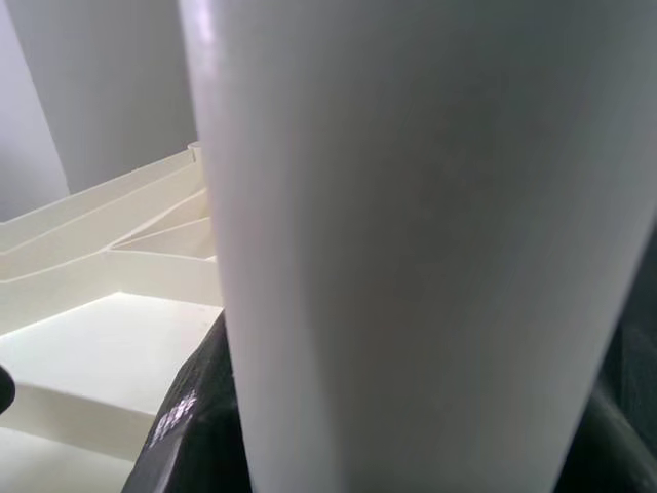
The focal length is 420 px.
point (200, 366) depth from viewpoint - 0.065 m
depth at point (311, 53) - 0.042 m
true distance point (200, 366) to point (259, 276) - 0.022 m
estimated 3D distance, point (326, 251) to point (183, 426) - 0.033 m
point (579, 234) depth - 0.048 m
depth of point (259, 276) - 0.055 m
